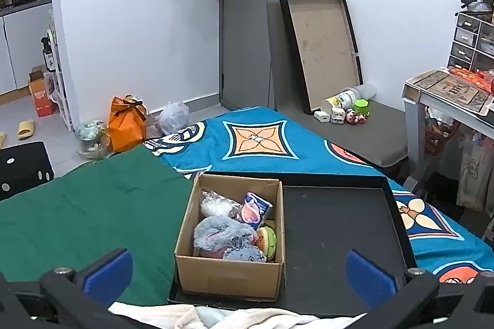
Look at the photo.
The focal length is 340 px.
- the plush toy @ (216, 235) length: 10.0 cm.
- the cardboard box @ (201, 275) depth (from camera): 45.4 cm.
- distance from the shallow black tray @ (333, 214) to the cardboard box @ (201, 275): 32.0 cm.
